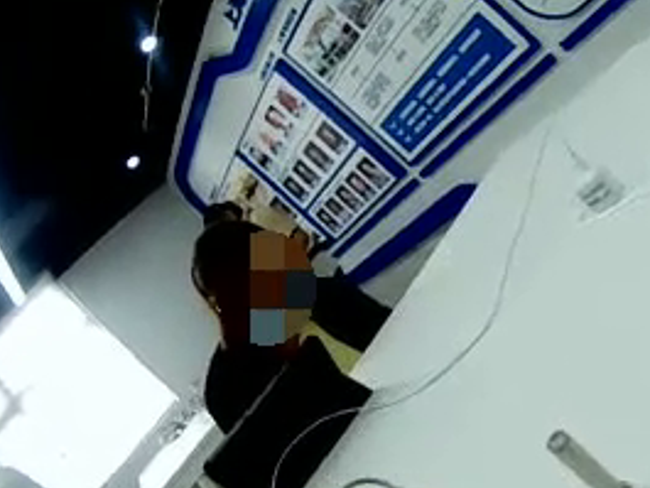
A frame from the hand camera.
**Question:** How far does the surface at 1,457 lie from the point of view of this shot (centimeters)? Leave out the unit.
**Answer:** 363.8

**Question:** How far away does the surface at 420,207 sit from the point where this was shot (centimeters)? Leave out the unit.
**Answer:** 330.6

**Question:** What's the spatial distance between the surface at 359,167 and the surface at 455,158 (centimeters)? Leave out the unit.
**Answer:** 73.2

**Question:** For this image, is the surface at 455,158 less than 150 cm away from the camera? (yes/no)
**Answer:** No

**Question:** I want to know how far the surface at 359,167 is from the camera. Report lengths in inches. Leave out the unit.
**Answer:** 133.2

